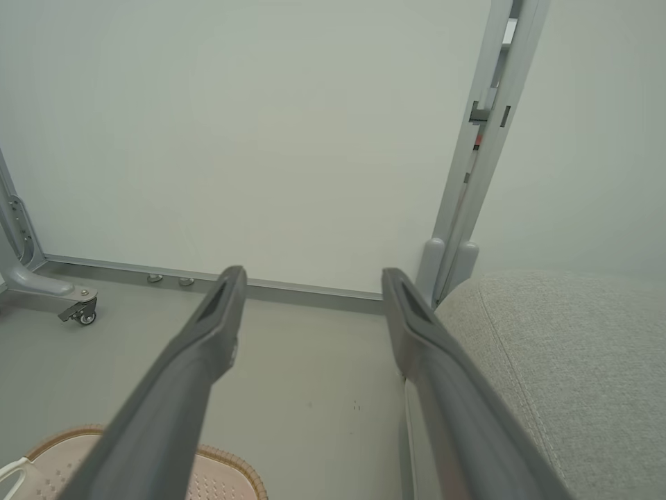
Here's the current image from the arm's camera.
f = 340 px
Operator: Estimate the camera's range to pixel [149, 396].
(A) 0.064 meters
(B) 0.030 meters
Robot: A
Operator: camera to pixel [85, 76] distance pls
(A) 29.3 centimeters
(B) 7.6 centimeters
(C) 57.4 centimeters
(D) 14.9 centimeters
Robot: C
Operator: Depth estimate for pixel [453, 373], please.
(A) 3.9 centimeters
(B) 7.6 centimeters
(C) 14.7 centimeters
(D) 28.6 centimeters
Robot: B
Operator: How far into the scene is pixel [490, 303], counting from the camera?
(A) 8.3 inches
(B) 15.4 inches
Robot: B
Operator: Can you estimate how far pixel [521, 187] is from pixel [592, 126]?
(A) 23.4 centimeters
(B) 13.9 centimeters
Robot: B
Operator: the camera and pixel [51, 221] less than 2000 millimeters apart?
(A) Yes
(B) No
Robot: A
